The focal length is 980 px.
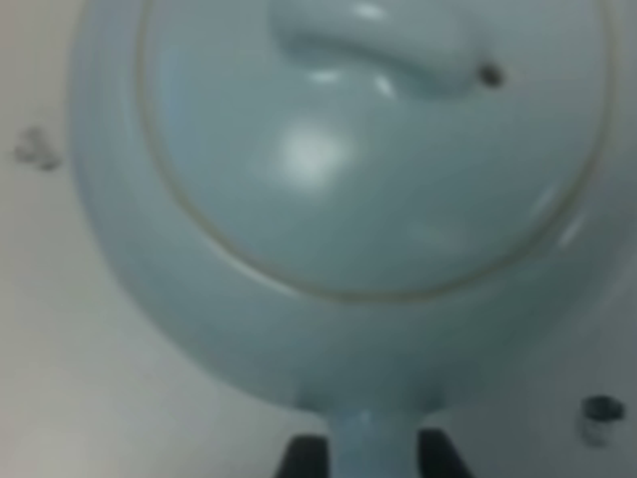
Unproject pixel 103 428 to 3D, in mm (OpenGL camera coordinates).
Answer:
(-52, -46, -238)

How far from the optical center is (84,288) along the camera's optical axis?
244mm

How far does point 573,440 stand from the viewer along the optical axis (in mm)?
259

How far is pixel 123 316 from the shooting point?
0.800 feet

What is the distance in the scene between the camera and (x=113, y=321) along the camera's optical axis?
0.243 m

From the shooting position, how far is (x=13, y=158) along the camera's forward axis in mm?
252

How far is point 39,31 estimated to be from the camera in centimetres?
26.3

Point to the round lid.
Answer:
(372, 116)

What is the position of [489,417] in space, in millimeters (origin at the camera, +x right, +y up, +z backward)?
(45, -47, -258)

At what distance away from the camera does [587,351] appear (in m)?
0.263

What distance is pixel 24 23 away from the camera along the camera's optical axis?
0.263 meters
